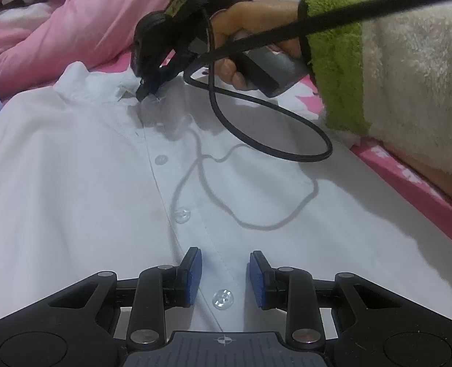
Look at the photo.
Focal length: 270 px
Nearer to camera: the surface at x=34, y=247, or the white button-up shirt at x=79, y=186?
surface at x=34, y=247
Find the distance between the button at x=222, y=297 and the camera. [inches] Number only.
5.1
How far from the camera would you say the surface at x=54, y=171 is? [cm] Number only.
18.9
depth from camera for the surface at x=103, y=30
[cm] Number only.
37.3
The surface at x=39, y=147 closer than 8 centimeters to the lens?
no
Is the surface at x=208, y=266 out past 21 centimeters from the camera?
no
